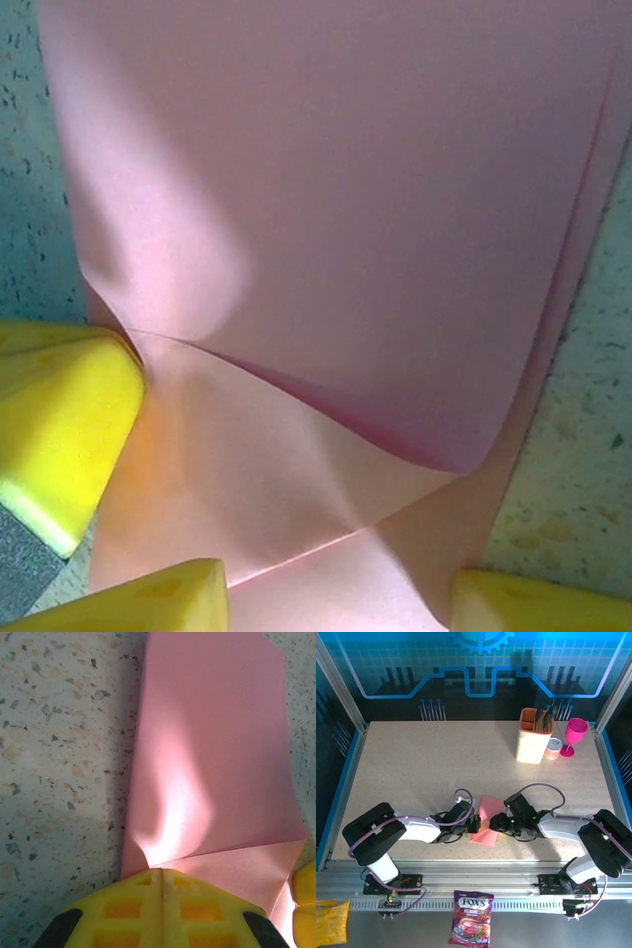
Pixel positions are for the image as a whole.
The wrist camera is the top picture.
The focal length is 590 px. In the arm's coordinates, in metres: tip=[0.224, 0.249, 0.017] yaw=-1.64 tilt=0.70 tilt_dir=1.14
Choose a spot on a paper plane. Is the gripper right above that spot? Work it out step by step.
Paper plane: pixel (345, 197)
Going straight down, the gripper lands at: (370, 566)
Gap right in the picture ≈ -0.005 m
Gap up in the picture ≈ 0.060 m
Picture right, in the arm's axes = (cos(yaw), sin(yaw)) = (cos(-1.64), sin(-1.64)) = (-0.069, -0.998)
Picture up, in the arm's axes = (-sin(yaw), cos(yaw)) = (0.998, -0.069)
Move = gap right × picture right + gap up × picture up = -0.005 × (-0.069, -0.998) + 0.060 × (0.998, -0.069) = (0.060, 0.001) m
Target = tip + move = (0.224, 0.249) + (0.060, 0.001) = (0.284, 0.250) m
Length of the move = √(0.060² + 0.001²) = 0.060 m
Lined up (within 0.02 m)? 0.060 ≥ 0.02, so no
